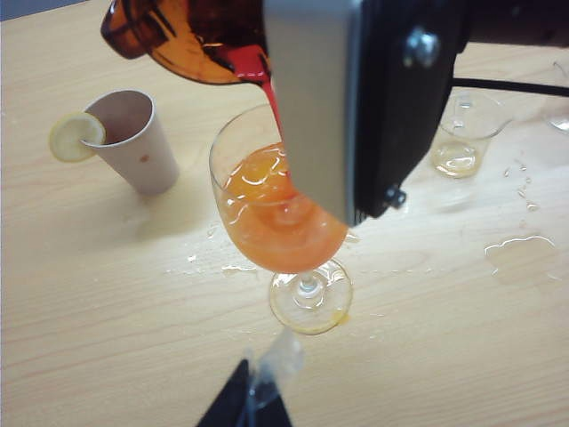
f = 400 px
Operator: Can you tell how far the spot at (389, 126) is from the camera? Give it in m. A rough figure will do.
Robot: around 0.09 m
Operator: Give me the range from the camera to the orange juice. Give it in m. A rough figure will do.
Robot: around 0.20 m
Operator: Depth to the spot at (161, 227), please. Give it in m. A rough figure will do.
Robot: around 0.43 m
